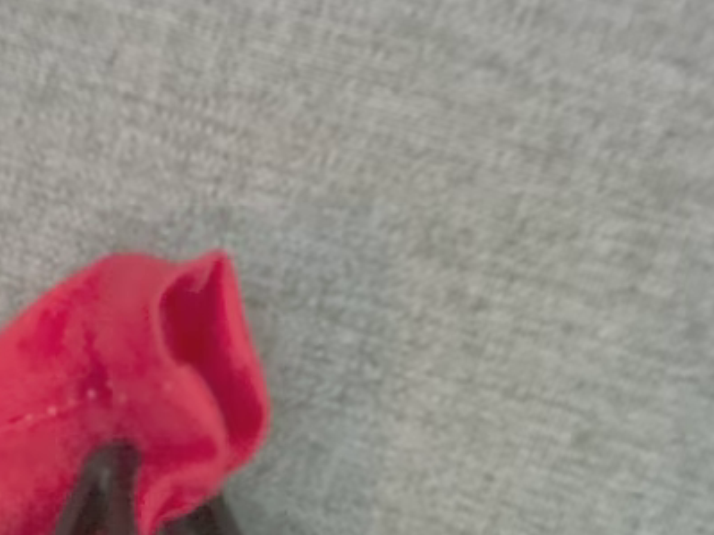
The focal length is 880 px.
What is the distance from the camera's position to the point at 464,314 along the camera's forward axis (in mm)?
98

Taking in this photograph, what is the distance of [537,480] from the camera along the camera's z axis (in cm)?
9.8

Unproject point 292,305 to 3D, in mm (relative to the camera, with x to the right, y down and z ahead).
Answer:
(-7, 4, 96)

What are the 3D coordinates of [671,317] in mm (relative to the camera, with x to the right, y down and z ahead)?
(31, 6, 101)

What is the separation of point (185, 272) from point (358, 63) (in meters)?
0.03

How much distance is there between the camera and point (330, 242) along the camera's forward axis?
9.7cm

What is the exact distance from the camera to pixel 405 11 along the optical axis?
0.326ft

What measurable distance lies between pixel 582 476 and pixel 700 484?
0.01 metres

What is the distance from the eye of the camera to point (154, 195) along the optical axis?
9.5 centimetres

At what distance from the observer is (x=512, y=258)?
0.10m

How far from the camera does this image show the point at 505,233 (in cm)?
9.9

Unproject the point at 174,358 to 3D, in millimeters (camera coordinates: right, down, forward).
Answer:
(-18, 9, 90)

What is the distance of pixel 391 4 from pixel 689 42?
0.03 m

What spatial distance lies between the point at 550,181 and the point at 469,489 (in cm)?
3.3

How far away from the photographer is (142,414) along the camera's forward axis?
0.292ft

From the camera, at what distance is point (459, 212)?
99 millimetres

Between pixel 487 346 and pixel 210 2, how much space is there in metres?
0.05
